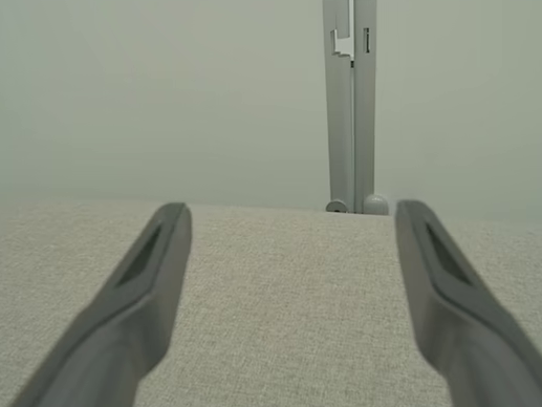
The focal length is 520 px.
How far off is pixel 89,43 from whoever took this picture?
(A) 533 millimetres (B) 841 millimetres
(B) 841 millimetres
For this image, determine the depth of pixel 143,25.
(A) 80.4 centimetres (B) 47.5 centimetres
(A) 80.4 centimetres
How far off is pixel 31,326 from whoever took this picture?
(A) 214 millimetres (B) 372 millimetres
(B) 372 millimetres
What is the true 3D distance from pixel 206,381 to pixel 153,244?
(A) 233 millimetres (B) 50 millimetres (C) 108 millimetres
(A) 233 millimetres
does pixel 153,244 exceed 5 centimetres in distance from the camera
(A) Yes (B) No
(A) Yes
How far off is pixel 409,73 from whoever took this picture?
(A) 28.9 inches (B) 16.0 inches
(A) 28.9 inches
